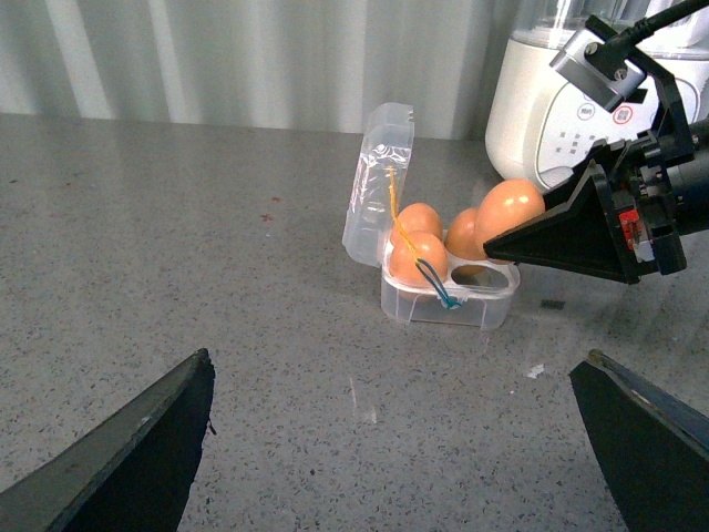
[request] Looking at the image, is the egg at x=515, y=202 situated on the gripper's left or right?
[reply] Easy: right.
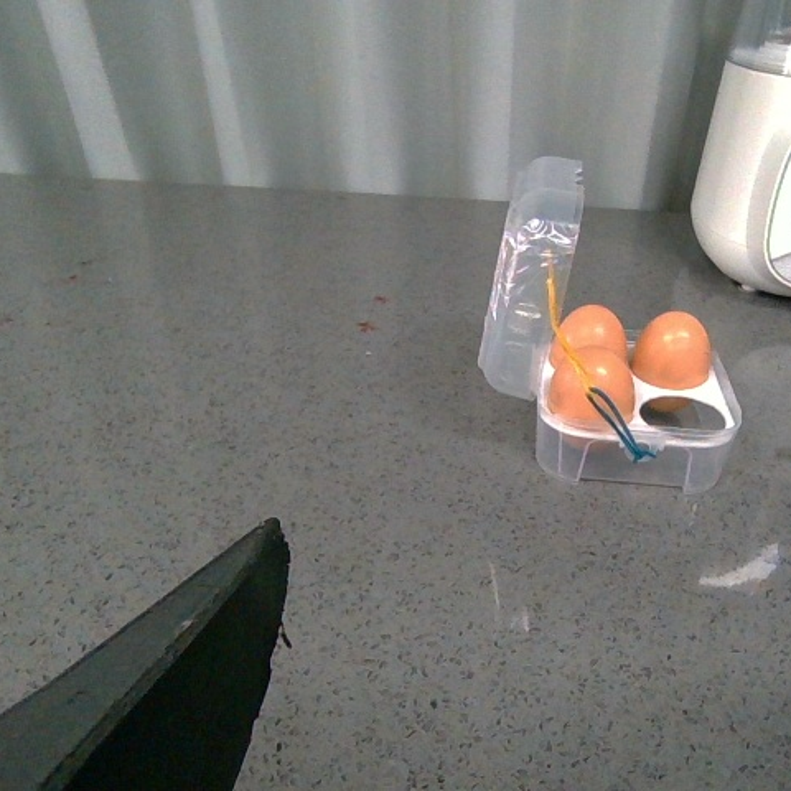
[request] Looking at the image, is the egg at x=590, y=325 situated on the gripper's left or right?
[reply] Easy: right.
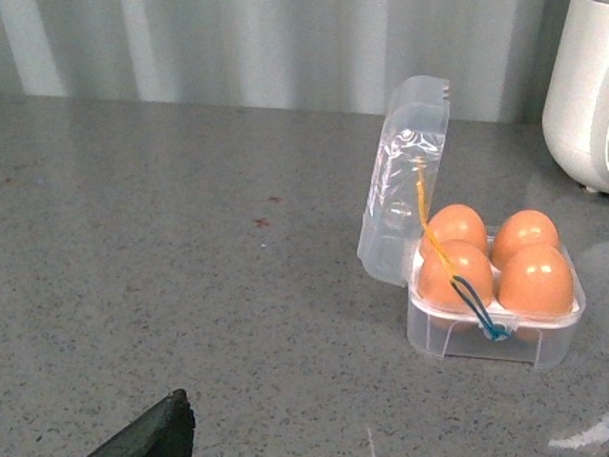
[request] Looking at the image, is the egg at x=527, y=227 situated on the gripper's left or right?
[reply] Easy: right.
